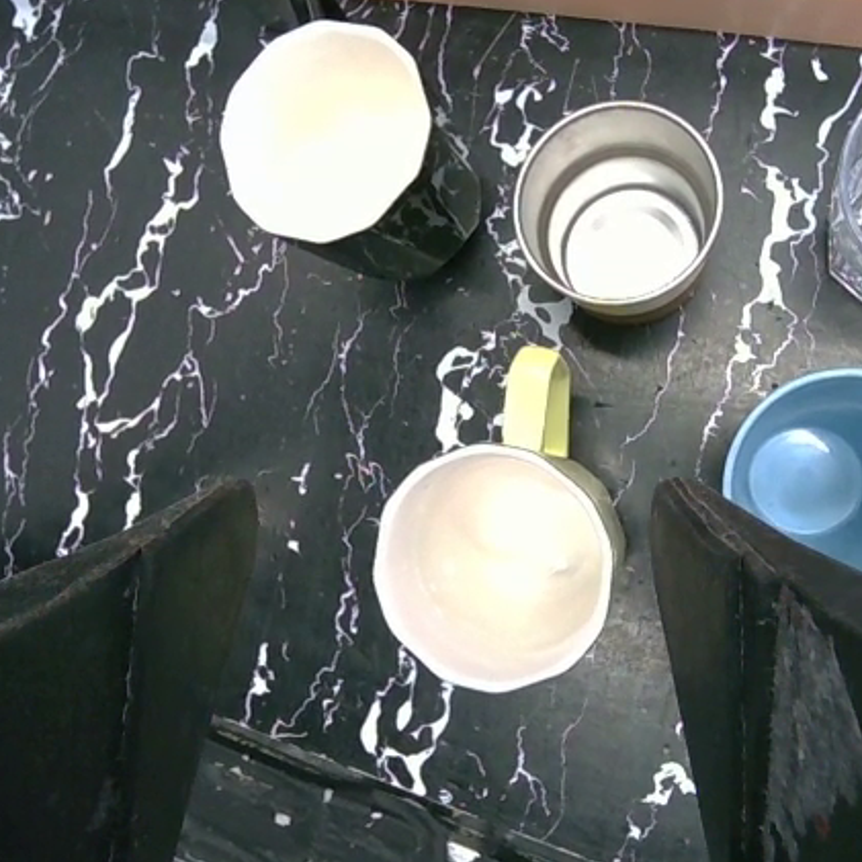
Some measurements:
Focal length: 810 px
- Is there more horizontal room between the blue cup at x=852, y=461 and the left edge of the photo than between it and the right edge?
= yes
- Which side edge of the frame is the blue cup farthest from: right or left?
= left
